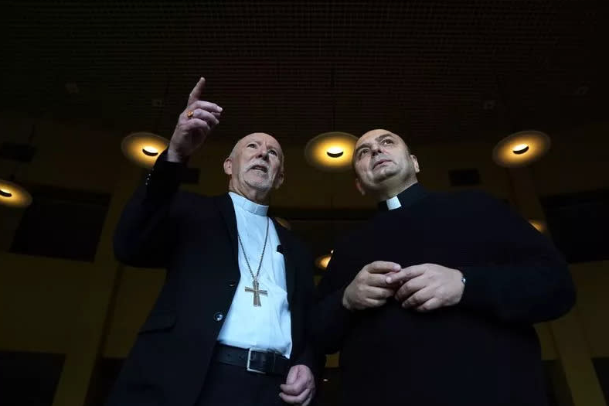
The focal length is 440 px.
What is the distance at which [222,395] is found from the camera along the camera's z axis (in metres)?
1.20

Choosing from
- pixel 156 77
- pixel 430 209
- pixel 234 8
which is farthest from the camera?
pixel 156 77

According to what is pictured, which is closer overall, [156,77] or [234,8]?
[234,8]

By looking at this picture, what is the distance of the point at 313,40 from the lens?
199 inches

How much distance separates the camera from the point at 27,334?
227 inches

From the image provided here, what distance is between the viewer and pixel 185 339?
123 cm

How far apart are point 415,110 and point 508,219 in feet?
17.4

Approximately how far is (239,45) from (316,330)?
4428 mm

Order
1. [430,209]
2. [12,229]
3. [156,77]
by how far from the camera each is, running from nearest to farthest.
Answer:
[430,209] → [156,77] → [12,229]

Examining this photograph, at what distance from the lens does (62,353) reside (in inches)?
228

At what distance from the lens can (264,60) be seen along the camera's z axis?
210 inches

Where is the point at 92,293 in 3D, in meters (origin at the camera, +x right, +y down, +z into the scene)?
(-2.96, 1.26, 6.12)

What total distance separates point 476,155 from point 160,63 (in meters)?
5.25

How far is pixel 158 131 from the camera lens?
266 inches

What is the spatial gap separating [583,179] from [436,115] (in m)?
2.57

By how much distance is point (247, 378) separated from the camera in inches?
49.4

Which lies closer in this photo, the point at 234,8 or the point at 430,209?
the point at 430,209

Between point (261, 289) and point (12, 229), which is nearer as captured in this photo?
point (261, 289)

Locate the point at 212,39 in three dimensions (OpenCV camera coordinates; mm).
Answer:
(-1070, -1890, 5088)

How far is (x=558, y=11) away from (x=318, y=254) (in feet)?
16.1

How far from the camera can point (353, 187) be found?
7251mm

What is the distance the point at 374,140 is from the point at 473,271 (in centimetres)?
80

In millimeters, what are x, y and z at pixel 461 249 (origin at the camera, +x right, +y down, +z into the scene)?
(453, 134, 1265)
